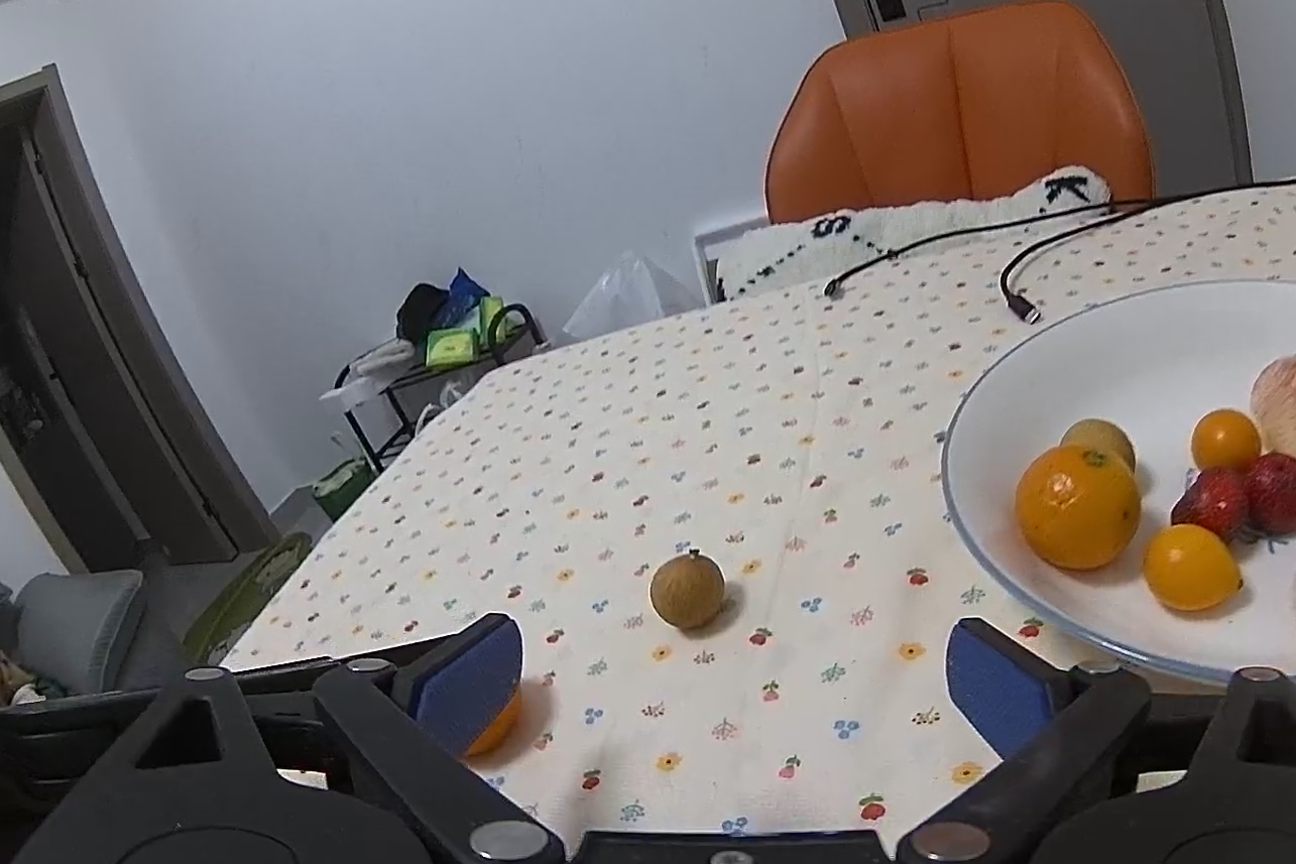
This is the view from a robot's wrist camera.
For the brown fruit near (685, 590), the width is 2.6 centimeters.
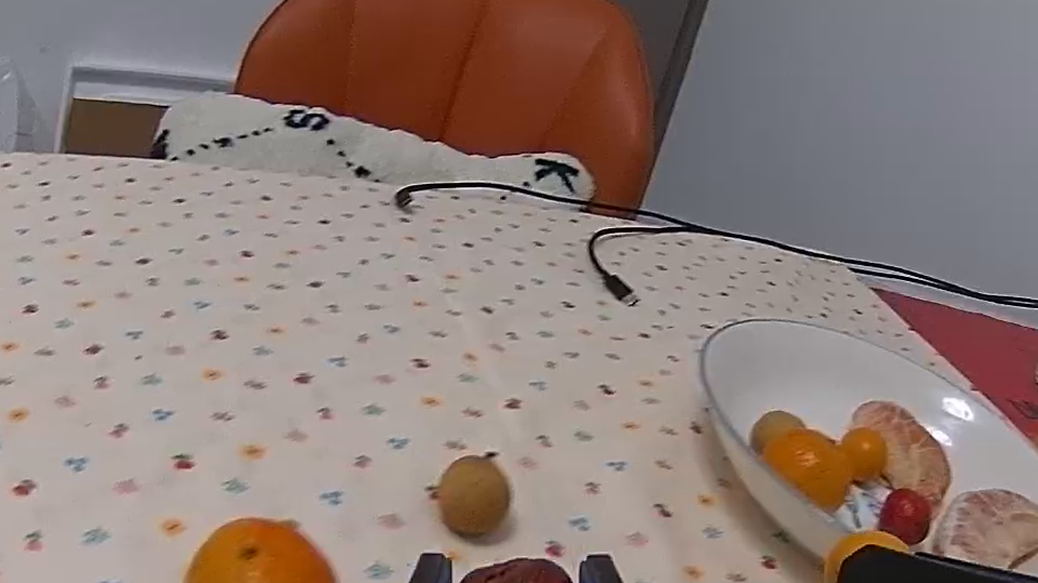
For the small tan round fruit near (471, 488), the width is 2.4 centimeters.
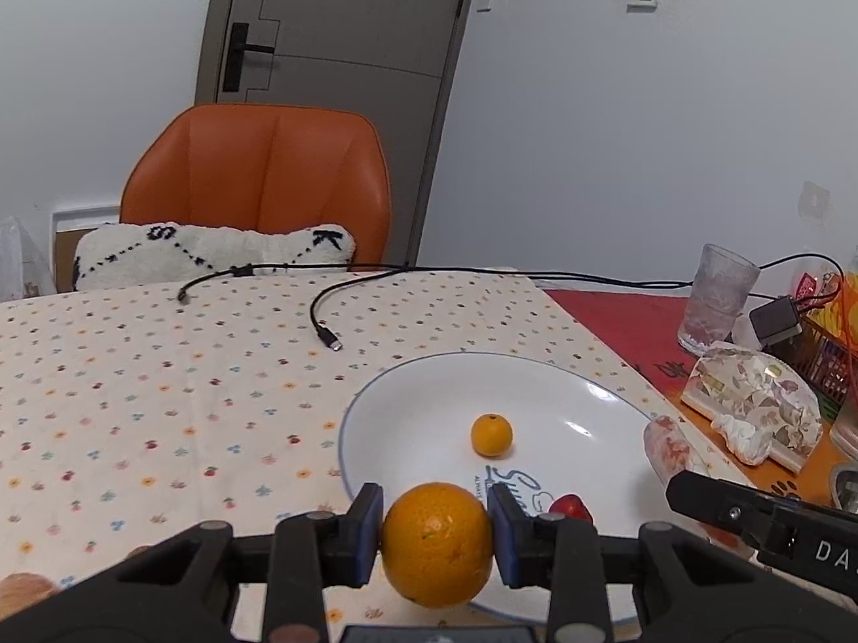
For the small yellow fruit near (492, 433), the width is 2.5 centimeters.
